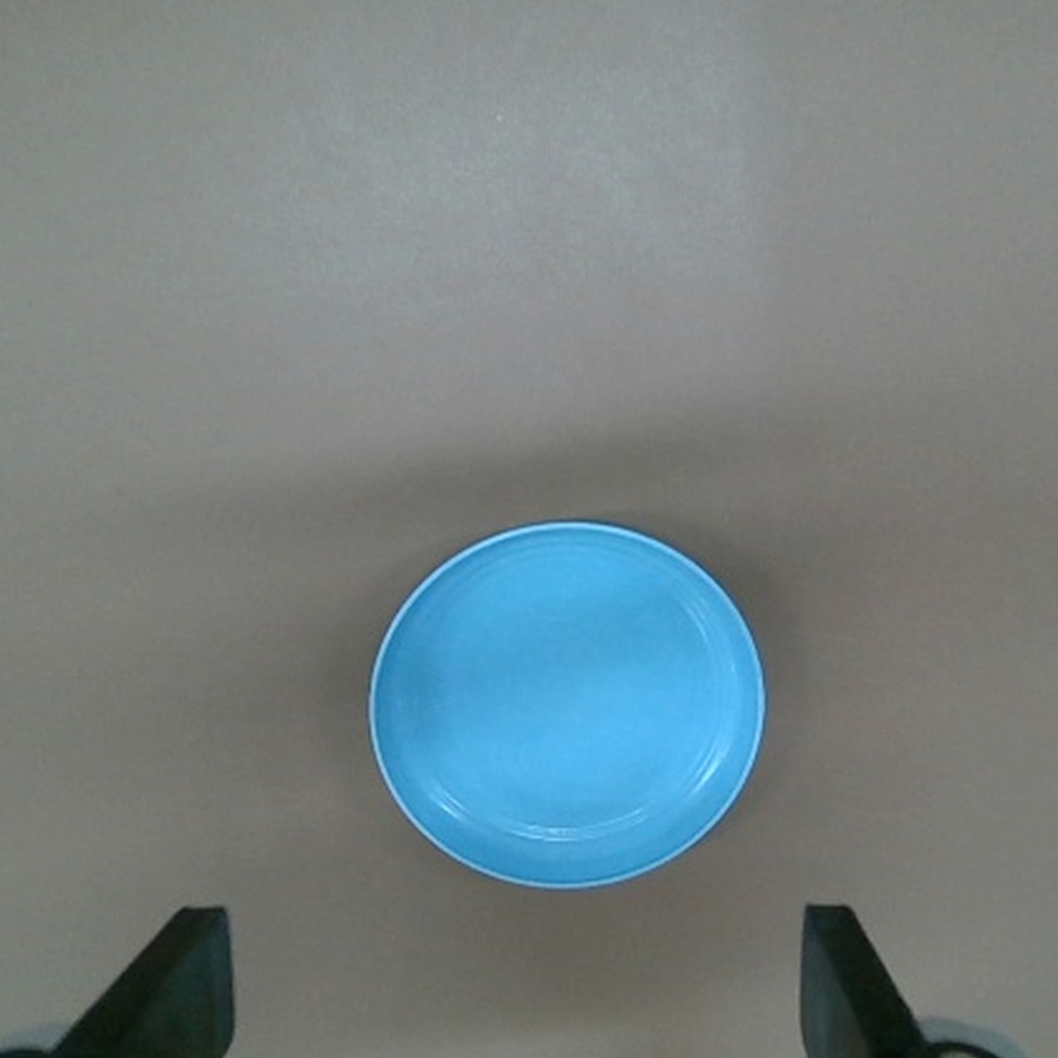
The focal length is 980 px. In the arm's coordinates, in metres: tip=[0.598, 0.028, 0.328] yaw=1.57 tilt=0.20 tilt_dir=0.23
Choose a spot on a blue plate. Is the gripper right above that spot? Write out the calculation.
Blue plate: pixel (569, 680)
Where the gripper would land: (527, 494)
Error right in the image ≈ 0.019 m
Error up in the image ≈ -0.098 m
Image right, in the arm's axes = (cos(yaw), sin(yaw)) = (cos(1.57), sin(1.57)) = (0.001, 1.000)
Image up, in the arm's axes = (-sin(yaw), cos(yaw)) = (-1.000, 0.001)
Move = error right × image right + error up × image up = 0.019 × (0.001, 1.000) + (-0.098) × (-1.000, 0.001) = (0.098, 0.019) m
Target = tip + move = (0.598, 0.028) + (0.098, 0.019) = (0.696, 0.047) m
Distance to move = √(0.098² + 0.019²) = 0.100 m
Lined up (within 0.02 m)? 0.100 ≥ 0.02, so no
